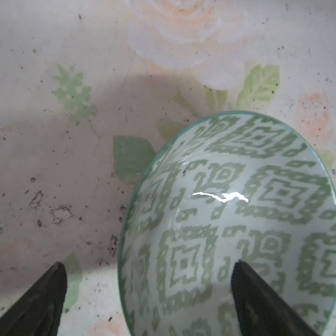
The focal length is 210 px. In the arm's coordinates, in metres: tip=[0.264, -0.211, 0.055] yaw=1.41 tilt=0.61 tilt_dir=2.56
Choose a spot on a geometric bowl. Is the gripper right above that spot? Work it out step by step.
Geometric bowl: pixel (232, 209)
Going straight down, the gripper lands at: (130, 246)
Gap right in the picture ≈ 0.069 m
Gap up in the picture ≈ 0.020 m
Picture right, in the arm's axes = (cos(yaw), sin(yaw)) = (cos(1.41), sin(1.41)) = (0.160, 0.987)
Picture up, in the arm's axes = (-sin(yaw), cos(yaw)) = (-0.987, 0.160)
Move = gap right * picture right + gap up * picture up = 0.069 * (0.160, 0.987) + 0.020 * (-0.987, 0.160) = (-0.009, 0.071) m
New position = tip + move = (0.264, -0.211) + (-0.009, 0.071) = (0.255, -0.140) m
Distance to move = sqrt((-0.009)^2 + 0.071^2) = 0.072 m
Lined up (within 0.02 m)? 0.072 >= 0.02, so no
